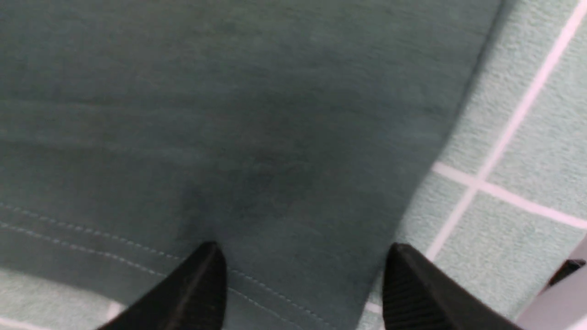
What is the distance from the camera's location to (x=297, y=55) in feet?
0.31

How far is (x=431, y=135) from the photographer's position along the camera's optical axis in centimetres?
10.3

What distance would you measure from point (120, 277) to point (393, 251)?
0.08 meters

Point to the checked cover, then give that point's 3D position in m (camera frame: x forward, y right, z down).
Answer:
(527, 193), at (0.110, 0.062, 0.006)

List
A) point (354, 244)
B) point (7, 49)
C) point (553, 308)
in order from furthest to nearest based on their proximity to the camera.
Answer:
point (553, 308)
point (354, 244)
point (7, 49)

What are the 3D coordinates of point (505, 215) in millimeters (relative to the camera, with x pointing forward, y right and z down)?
(113, 57, 12)

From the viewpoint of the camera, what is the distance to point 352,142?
10.5 centimetres

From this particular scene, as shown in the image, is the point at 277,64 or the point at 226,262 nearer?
the point at 277,64

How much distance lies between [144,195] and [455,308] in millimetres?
79

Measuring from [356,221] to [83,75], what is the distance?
7.6 cm

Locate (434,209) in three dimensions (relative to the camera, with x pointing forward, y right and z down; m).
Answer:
(0.111, 0.038, 0.011)

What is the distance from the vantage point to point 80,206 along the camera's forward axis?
4.30 inches

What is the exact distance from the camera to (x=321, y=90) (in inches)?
3.90

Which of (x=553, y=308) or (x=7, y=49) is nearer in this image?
(x=7, y=49)

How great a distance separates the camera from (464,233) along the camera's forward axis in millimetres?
116

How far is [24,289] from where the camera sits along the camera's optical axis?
11.8cm

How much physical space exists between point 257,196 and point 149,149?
0.098 ft

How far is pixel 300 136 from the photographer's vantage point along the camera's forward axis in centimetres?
10.4
